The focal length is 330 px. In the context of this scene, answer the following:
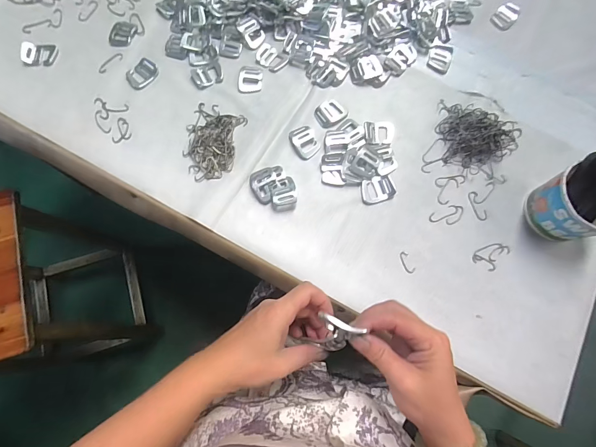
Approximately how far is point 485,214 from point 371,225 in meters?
0.158

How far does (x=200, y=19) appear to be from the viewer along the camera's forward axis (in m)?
0.498

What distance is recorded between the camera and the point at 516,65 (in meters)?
0.513

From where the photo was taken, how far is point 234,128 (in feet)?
1.508

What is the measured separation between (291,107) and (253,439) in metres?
0.403

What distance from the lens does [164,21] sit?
504mm

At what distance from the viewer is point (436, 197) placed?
44.7cm

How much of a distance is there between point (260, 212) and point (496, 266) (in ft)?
1.038

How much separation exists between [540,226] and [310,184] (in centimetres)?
30.7

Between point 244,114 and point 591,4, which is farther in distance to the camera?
point 591,4

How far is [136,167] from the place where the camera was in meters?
0.442

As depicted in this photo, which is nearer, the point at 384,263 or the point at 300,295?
the point at 300,295

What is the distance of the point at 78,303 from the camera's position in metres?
1.087

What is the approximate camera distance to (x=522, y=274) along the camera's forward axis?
0.421 metres

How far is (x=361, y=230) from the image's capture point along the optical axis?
431 mm

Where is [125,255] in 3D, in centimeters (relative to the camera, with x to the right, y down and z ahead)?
(-55.8, 10.3, 105.4)

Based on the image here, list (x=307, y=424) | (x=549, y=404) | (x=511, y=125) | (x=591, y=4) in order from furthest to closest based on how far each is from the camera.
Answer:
(x=591, y=4), (x=511, y=125), (x=549, y=404), (x=307, y=424)

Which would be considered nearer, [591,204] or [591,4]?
[591,204]

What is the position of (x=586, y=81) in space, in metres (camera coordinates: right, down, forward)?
(0.452, -0.222, 0.512)

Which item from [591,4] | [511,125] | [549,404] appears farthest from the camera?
[591,4]

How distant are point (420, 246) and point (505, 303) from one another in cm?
12.4

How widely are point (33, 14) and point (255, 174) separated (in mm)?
435

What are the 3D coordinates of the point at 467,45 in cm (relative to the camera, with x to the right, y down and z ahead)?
(27.0, -28.2, 51.8)
